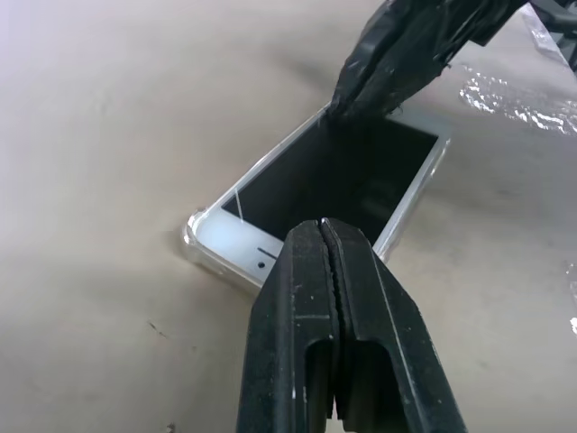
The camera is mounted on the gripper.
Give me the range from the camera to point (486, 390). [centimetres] Around 9.9 centimetres.
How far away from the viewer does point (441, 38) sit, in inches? About 5.1 inches from the camera.
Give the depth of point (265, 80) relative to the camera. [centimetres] 17.4 centimetres from the camera.
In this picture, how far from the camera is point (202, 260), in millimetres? It's roughly 114 millimetres from the lens.
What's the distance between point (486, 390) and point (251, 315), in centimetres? Just about 7.7 centimetres.
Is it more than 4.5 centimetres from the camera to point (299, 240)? yes
